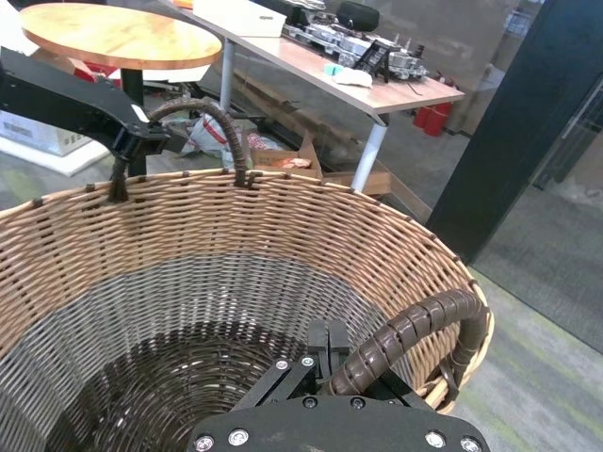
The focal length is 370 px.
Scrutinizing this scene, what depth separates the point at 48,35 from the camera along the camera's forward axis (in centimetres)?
99.0

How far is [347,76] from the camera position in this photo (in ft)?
4.048

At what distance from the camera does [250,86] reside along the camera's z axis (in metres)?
2.625

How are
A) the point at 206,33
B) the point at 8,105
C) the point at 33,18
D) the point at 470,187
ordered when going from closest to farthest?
the point at 8,105 < the point at 33,18 < the point at 206,33 < the point at 470,187

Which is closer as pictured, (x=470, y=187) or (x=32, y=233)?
(x=32, y=233)

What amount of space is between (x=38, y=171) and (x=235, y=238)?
5.670 ft

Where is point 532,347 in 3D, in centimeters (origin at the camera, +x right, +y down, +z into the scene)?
(94.3, 48.5, 150.2)

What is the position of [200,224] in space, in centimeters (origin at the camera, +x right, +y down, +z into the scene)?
(-11.0, -0.4, 40.2)

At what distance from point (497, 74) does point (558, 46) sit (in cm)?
22.5

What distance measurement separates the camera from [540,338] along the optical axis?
1549 millimetres

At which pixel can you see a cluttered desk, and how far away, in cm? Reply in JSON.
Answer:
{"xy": [367, 76], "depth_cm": 125.7}

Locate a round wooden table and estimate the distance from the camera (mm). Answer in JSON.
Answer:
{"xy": [118, 39], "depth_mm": 1080}

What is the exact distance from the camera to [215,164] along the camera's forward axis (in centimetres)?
204.2

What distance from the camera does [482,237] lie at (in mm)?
1732

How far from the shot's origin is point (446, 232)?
184.5 cm

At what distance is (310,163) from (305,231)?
1.227m

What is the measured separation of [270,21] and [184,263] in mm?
1398

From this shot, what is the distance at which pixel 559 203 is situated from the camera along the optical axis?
1500 millimetres

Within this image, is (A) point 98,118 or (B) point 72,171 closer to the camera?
(A) point 98,118
